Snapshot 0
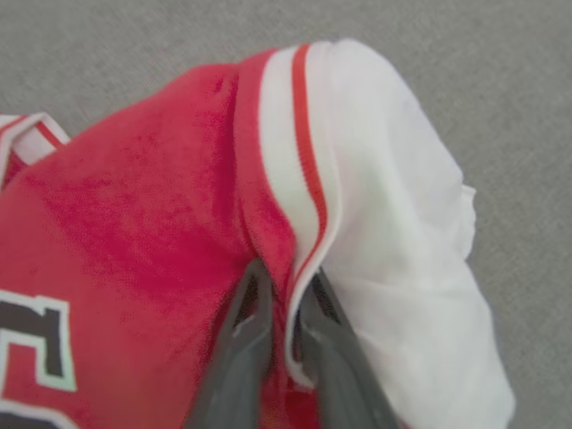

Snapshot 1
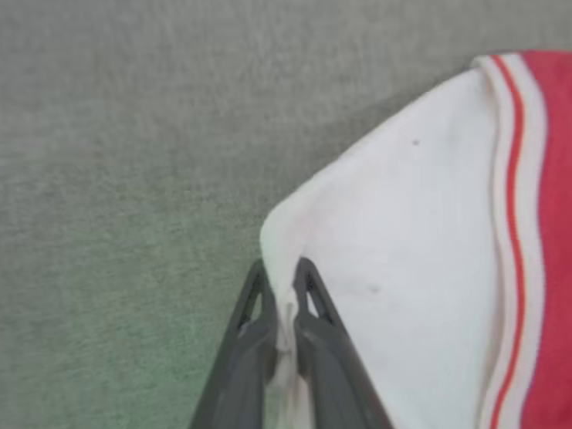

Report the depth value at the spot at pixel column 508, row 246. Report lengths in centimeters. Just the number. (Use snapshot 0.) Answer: 18.4
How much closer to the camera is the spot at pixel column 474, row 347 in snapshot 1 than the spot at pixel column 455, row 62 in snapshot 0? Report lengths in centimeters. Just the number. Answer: 7.0
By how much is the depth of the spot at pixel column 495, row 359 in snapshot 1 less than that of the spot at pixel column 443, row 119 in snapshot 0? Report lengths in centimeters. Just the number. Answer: 5.7
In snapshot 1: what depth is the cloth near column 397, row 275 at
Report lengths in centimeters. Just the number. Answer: 13.4
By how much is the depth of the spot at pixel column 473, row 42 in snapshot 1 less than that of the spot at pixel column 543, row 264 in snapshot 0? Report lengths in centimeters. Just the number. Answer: 3.4
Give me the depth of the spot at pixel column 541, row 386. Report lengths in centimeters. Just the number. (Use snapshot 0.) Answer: 17.2
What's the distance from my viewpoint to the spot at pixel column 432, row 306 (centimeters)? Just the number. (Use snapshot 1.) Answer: 13.7
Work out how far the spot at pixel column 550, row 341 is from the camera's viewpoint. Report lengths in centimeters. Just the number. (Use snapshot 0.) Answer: 17.7
